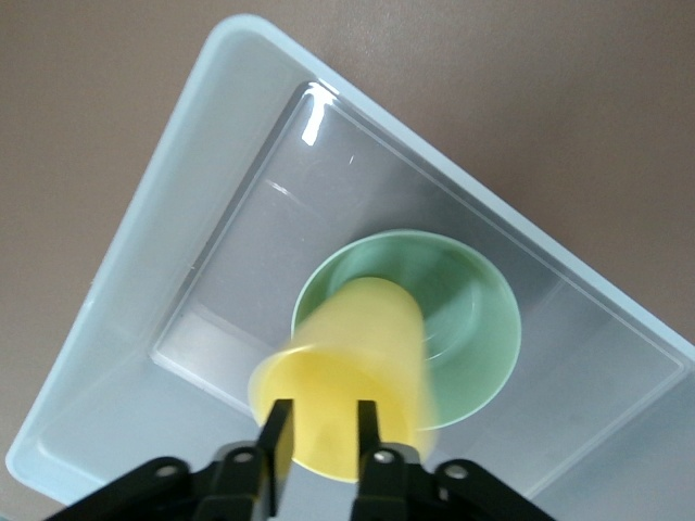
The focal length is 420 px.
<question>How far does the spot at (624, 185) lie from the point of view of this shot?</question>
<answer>Close to 22.9 centimeters.</answer>
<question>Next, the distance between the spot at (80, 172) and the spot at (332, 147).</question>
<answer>The distance is about 15.6 centimeters.</answer>
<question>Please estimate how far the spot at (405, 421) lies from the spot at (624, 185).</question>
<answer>Roughly 18.0 centimeters.</answer>
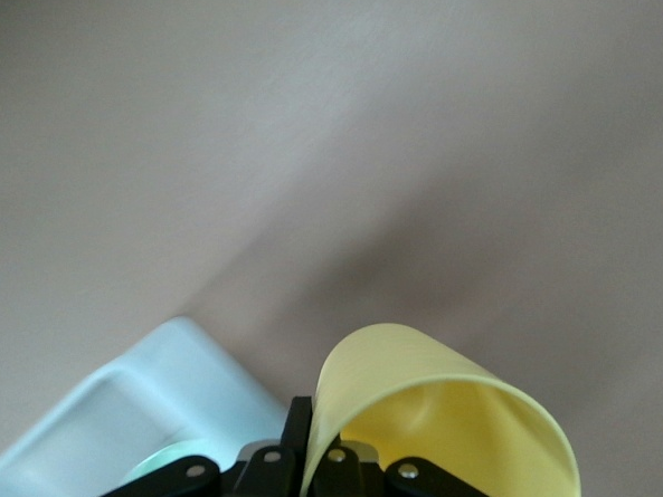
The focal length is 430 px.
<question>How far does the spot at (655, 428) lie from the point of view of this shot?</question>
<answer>Close to 36.6 centimeters.</answer>
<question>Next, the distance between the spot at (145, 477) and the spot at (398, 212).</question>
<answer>The distance is about 25.5 centimeters.</answer>
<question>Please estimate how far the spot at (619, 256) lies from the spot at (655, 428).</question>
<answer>Roughly 16.6 centimeters.</answer>
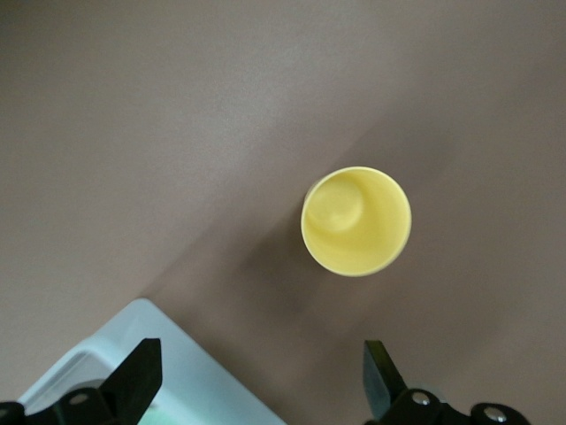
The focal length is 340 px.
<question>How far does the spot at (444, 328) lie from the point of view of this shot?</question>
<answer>Close to 35.1 centimeters.</answer>
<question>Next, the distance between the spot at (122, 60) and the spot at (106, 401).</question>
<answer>The distance is about 27.5 centimeters.</answer>
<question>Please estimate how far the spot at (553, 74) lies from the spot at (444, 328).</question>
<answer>Roughly 26.0 centimeters.</answer>
